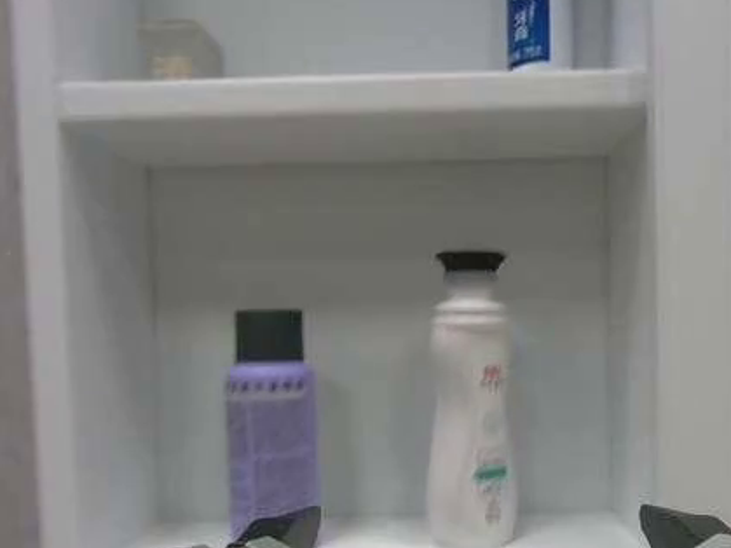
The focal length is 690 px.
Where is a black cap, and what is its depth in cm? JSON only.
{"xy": [269, 337], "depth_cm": 32.3}
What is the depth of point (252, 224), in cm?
37.4
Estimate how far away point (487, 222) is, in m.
0.370
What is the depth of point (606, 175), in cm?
36.4
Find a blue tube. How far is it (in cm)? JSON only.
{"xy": [529, 0], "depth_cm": 34.5}
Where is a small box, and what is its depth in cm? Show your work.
Pixel: (184, 51)
Opposite edges: (140, 49), (220, 49)
Span in pixels = 220 − 140 = 80 px
Physical span ≈ 3.8 cm
Distance from the camera = focal length × physical span ÷ span in pixels = 690 × 3.8 ÷ 80 = 32.8 cm
